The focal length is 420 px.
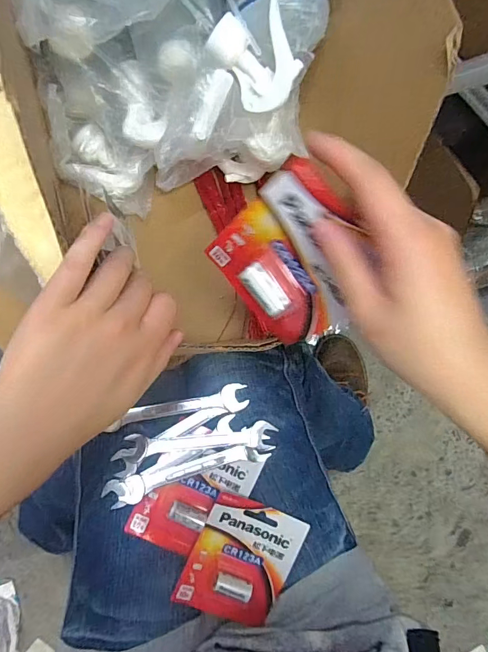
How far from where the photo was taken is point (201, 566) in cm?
38.5

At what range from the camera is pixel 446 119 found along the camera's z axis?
620 millimetres

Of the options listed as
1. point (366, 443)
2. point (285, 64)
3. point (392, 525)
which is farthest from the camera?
point (392, 525)

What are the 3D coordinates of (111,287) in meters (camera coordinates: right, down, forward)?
(-0.074, -0.022, 0.237)

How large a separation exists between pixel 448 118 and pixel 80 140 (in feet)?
1.742

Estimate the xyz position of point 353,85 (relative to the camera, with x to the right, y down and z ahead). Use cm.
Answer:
(8.1, -17.7, 30.9)

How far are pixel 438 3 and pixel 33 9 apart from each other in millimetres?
241

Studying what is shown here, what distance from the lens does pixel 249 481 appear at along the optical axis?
397mm

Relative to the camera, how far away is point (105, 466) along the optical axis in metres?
0.391

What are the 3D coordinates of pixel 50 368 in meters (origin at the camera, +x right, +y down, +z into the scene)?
(-0.097, 0.022, 0.212)

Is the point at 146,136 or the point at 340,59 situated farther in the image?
the point at 146,136

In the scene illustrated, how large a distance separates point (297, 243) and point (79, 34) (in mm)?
213

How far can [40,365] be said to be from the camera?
0.210m

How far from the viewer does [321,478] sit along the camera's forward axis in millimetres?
427

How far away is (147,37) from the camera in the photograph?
1.033ft

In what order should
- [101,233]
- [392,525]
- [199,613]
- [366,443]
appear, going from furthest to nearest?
[392,525] → [366,443] → [199,613] → [101,233]

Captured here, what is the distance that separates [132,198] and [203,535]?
0.315 meters

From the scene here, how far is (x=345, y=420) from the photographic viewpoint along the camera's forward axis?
0.595 metres

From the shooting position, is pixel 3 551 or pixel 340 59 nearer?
pixel 340 59

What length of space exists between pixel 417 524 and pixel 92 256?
2.858 feet

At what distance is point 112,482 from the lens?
0.385 meters

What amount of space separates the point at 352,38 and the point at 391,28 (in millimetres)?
40

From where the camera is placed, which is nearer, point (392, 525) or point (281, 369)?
point (281, 369)
